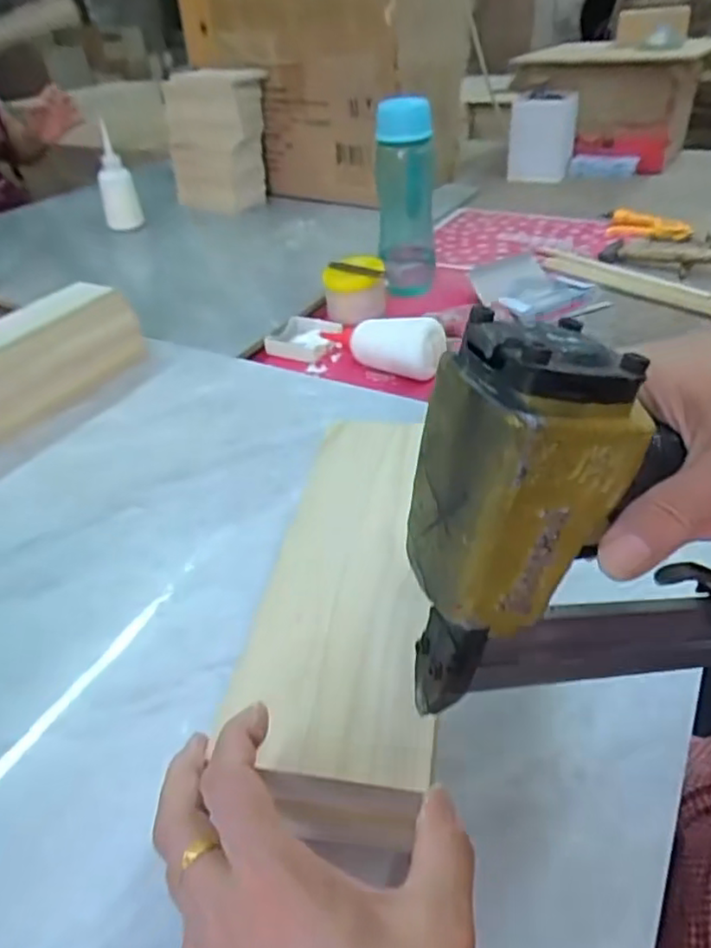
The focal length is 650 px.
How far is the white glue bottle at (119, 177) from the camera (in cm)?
111.2
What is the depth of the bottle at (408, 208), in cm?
84.6
